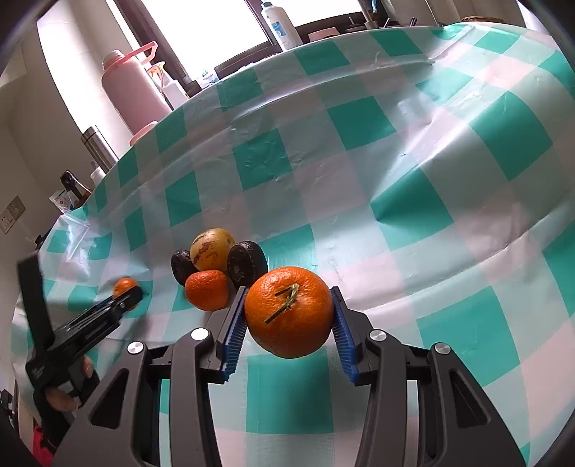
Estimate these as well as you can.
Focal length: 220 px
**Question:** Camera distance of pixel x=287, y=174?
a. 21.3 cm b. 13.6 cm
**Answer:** a

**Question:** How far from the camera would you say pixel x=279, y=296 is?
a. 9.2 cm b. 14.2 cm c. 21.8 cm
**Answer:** a

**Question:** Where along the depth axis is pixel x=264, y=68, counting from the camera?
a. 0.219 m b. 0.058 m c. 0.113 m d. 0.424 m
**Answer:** a

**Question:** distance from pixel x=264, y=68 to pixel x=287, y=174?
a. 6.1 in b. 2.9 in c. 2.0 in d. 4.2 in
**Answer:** a

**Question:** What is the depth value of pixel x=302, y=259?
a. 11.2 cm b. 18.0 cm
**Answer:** b

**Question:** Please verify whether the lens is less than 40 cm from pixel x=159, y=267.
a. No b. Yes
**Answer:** b

